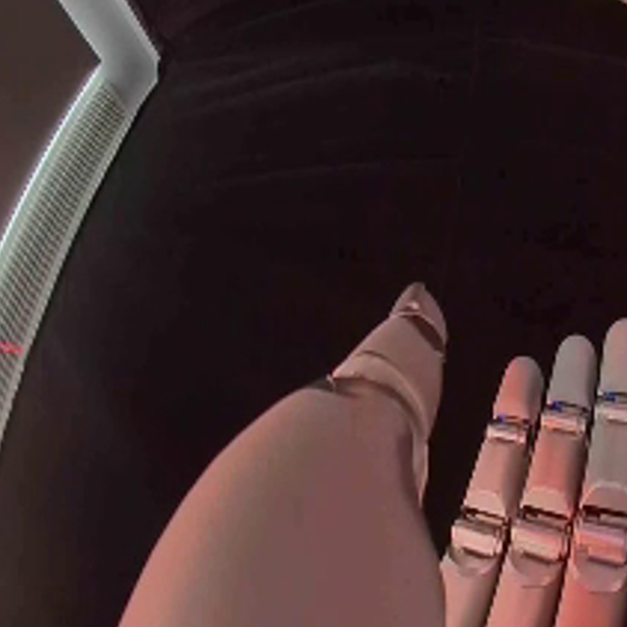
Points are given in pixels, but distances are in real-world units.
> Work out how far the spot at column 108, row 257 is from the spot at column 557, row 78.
46.6 in
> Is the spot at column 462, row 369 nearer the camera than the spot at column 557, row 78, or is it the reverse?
The spot at column 462, row 369
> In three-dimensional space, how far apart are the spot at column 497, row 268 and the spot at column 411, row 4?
28.5 in
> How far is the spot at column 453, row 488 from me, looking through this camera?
20.0 in
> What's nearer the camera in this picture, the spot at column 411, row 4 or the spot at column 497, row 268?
The spot at column 497, row 268
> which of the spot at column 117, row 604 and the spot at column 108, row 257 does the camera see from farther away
The spot at column 108, row 257
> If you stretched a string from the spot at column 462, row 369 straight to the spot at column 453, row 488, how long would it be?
5.7 in
